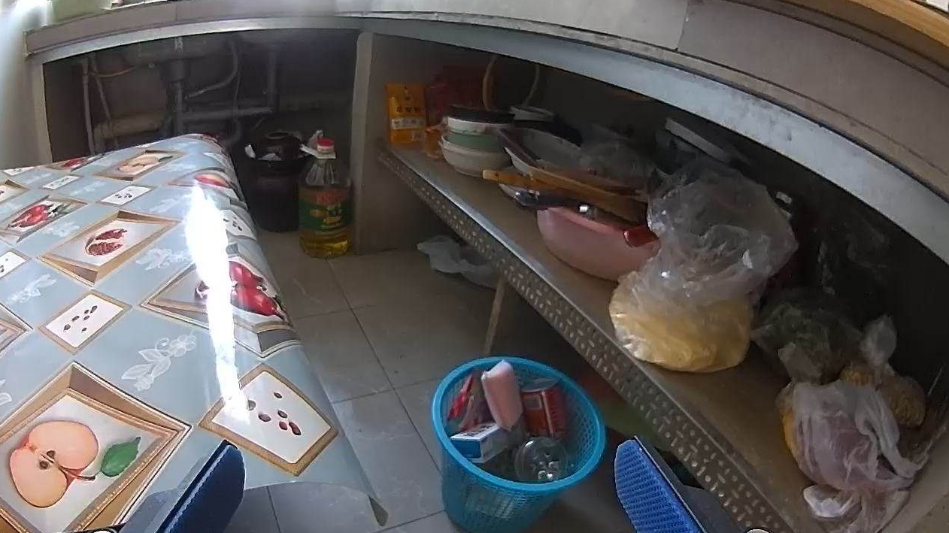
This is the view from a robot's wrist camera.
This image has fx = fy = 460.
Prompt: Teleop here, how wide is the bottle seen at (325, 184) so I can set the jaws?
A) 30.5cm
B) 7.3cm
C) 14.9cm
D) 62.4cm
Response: C)

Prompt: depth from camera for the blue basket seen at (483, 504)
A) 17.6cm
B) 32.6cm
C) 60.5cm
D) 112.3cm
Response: C)

